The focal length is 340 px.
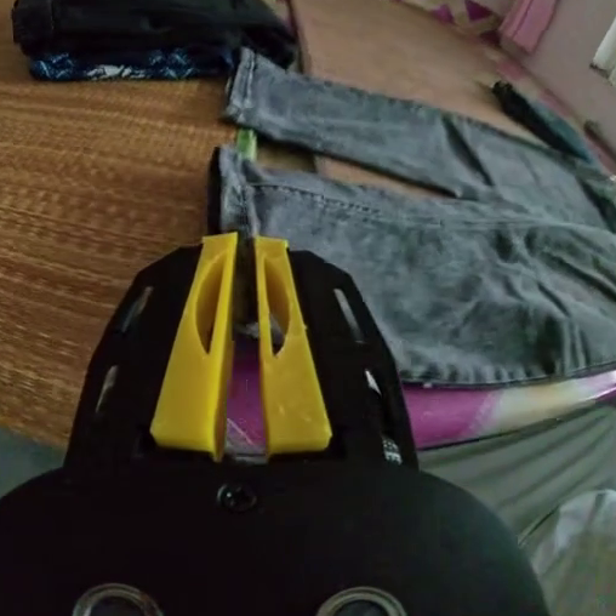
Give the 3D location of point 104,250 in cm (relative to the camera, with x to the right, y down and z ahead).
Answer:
(-15.3, -3.9, 22.6)

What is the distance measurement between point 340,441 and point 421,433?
233 mm

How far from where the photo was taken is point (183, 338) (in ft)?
0.267

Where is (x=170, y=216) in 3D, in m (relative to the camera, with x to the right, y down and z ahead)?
(-0.113, -0.073, 0.260)

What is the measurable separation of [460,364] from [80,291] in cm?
31.7

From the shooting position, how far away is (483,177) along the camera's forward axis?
502 millimetres

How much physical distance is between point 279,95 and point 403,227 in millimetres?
257

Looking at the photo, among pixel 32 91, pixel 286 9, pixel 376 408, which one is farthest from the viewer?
pixel 286 9

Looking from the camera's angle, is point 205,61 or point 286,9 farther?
point 286,9

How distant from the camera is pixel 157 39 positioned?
0.326 m

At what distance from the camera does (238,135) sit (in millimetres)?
339

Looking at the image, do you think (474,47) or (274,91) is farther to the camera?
(474,47)

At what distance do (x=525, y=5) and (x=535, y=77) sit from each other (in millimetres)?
445

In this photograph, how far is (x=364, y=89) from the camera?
0.537 meters

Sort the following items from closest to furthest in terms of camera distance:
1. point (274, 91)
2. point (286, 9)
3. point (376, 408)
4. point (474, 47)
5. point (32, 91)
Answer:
point (376, 408), point (32, 91), point (274, 91), point (286, 9), point (474, 47)

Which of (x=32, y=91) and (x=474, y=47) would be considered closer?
(x=32, y=91)

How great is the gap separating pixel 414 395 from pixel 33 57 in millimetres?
574

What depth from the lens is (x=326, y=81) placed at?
19.01 inches

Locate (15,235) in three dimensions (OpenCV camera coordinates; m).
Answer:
(-0.229, -0.046, 0.202)

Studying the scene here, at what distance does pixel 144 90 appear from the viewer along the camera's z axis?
0.333 m

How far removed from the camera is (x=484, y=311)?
340 mm

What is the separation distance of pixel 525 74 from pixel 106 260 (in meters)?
2.206

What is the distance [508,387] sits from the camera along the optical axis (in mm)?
321
